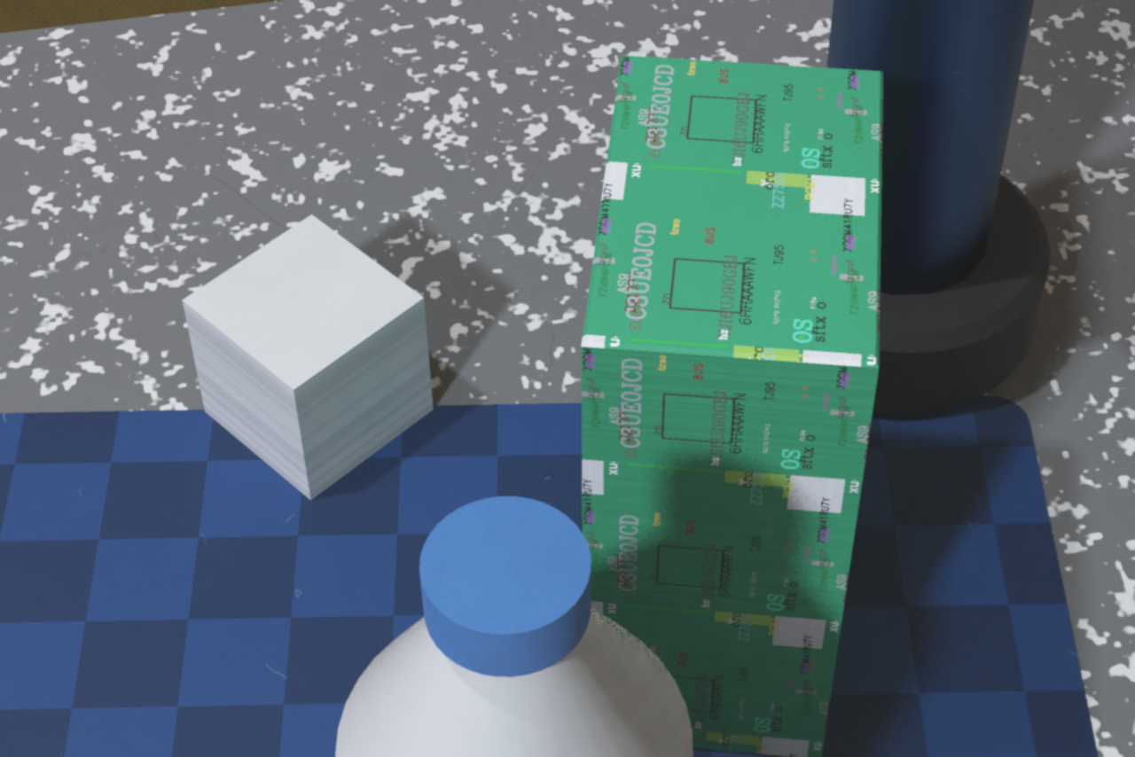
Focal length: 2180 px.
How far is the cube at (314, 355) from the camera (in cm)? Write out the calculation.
Actual size ≈ 6.8 cm
Edges: (244, 260), (382, 446)
Size in pixels = √((382 - 244)² + (446 - 260)²) = 232 px
Depth = focal length · actual size / size in pixels = 2180 · 6.8 / 232 = 63.9 cm
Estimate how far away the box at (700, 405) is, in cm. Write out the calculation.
Actual size ≈ 6.3 cm
Edges: (582, 398), (871, 416)
Size in pixels = √((871 - 582)² + (416 - 398)²) = 290 px
Depth = focal length · actual size / size in pixels = 2180 · 6.3 / 290 = 47.4 cm
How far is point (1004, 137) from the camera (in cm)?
61.2
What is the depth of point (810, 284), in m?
0.474
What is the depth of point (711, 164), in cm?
50.0
